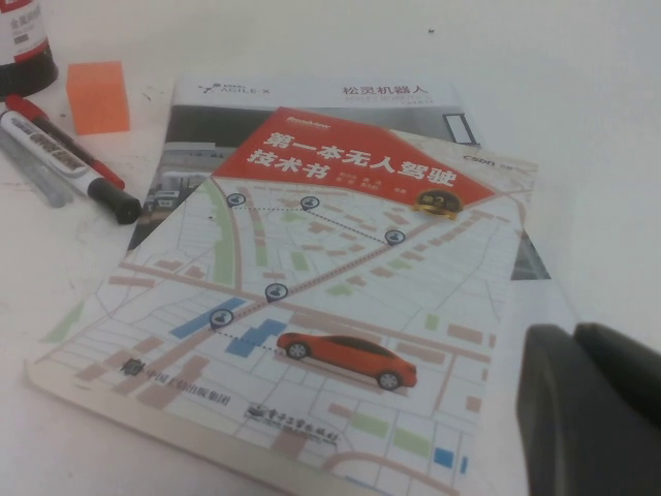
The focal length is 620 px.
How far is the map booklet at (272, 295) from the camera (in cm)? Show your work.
True size: about 17.6 cm
Endpoints: (122, 262), (494, 345)
Size in the image = sqrt((494 - 122)^2 + (345 - 262)^2) = 381 px
Depth = focal length * true size / size in the image = 620 * 17.6 / 381 = 28.6 cm
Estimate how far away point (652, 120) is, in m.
0.465
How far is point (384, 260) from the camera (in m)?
0.307
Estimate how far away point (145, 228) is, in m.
0.351
